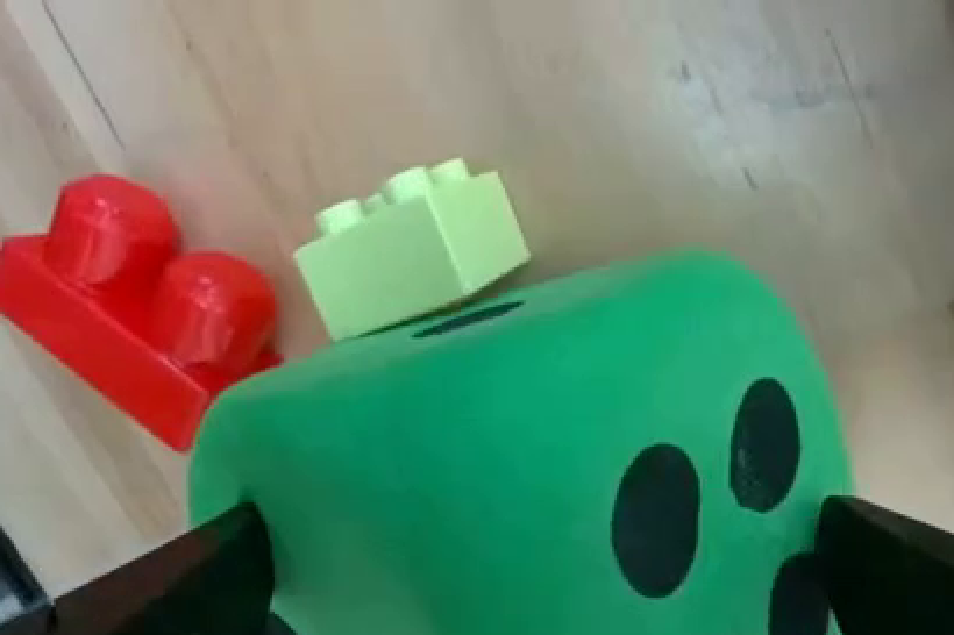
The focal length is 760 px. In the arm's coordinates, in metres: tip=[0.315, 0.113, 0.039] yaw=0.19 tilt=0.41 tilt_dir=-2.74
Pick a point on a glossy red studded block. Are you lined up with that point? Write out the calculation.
Glossy red studded block: at (138, 305)
Spot straight below the gripper: (567, 543)
Gap right in the image: about -0.107 m
Gap up in the image: about 0.015 m
Image right, in the arm's axes = (cos(yaw), sin(yaw)) = (cos(0.19), sin(0.19)) = (0.982, 0.189)
Image up, in the arm's axes = (-sin(yaw), cos(yaw)) = (-0.189, 0.982)
Move = gap right * image right + gap up * image up = -0.107 * (0.982, 0.189) + 0.015 * (-0.189, 0.982) = (-0.108, -0.005) m
New position = tip + move = (0.315, 0.113) + (-0.108, -0.005) = (0.207, 0.108) m
Length of the move = sqrt((-0.108)^2 + (-0.005)^2) = 0.108 m
Lined up (within 0.02 m)? 0.108 >= 0.02, so no
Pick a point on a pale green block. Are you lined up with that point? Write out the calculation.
Pale green block: at (417, 233)
Spot straight below the gripper: (567, 543)
Gap right in the image: about -0.032 m
Gap up in the image: about 0.039 m
Image right, in the arm's axes = (cos(yaw), sin(yaw)) = (cos(0.19), sin(0.19)) = (0.982, 0.189)
Image up, in the arm's axes = (-sin(yaw), cos(yaw)) = (-0.189, 0.982)
Move = gap right * image right + gap up * image up = -0.032 * (0.982, 0.189) + 0.039 * (-0.189, 0.982) = (-0.039, 0.032) m
New position = tip + move = (0.315, 0.113) + (-0.039, 0.032) = (0.276, 0.145) m
Length of the move = sqrt((-0.039)^2 + 0.032^2) = 0.050 m
Lined up (within 0.02 m)? 0.050 >= 0.02, so no
